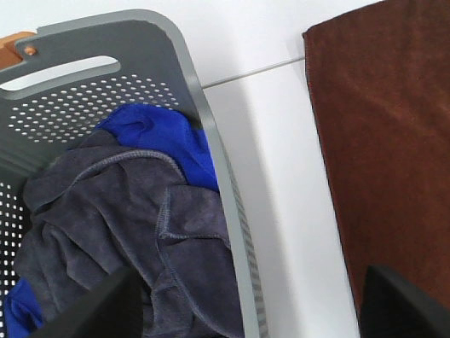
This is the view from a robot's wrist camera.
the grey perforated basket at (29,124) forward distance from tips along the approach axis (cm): 33.0
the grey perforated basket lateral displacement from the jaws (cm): left by 22.1
